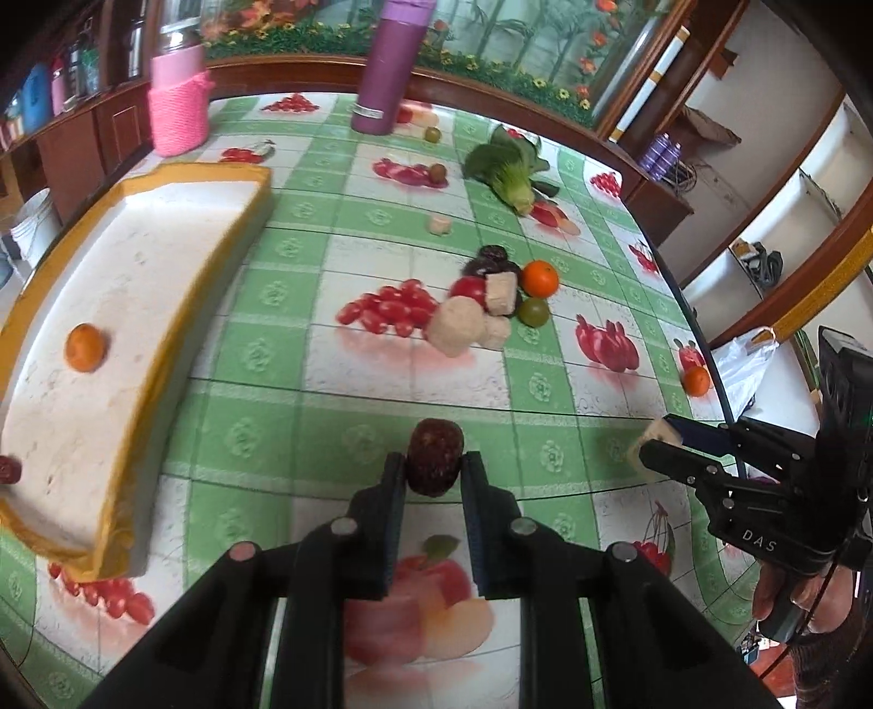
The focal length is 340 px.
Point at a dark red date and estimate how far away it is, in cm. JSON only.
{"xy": [435, 456], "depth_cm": 11.5}
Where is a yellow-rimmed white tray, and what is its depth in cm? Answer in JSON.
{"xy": [164, 306], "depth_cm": 17.2}
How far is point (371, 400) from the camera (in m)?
0.19
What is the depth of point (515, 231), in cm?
32.8
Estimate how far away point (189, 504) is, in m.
0.13
